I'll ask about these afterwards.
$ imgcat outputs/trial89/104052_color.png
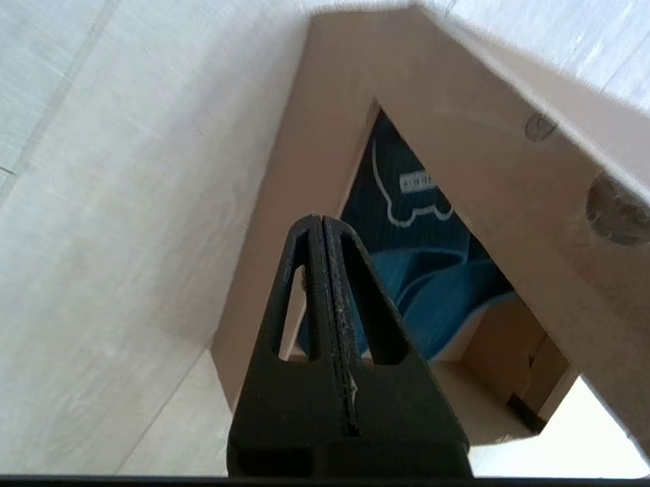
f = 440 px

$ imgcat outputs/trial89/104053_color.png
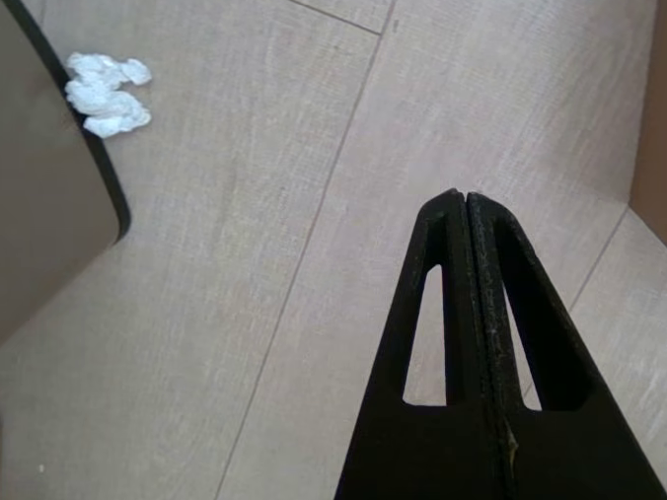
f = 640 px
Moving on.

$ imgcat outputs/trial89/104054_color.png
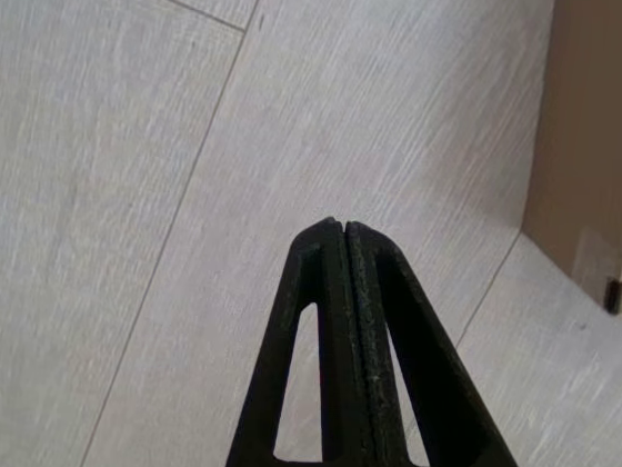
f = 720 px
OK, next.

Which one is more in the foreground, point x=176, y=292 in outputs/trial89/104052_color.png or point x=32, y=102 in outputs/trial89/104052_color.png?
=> point x=32, y=102 in outputs/trial89/104052_color.png
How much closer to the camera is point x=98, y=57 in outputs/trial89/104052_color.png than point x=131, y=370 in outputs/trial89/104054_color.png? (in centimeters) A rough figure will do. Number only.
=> 19
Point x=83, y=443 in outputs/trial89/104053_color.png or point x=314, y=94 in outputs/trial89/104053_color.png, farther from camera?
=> point x=83, y=443 in outputs/trial89/104053_color.png
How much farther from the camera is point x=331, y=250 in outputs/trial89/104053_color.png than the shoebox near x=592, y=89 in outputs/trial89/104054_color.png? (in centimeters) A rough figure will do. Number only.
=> 11
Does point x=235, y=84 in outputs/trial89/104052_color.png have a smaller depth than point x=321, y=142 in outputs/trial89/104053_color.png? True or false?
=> True.
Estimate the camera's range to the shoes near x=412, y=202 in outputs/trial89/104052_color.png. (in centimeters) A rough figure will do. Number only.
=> 34
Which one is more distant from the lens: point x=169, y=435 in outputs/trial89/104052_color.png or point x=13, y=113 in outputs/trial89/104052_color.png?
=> point x=169, y=435 in outputs/trial89/104052_color.png
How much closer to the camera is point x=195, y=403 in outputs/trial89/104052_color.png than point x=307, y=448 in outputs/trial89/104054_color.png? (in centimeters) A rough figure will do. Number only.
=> 7
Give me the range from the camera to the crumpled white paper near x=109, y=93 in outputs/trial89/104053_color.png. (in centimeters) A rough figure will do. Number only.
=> 42
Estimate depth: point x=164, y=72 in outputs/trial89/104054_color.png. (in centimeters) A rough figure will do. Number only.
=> 42
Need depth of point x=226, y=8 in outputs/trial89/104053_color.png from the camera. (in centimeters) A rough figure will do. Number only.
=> 41
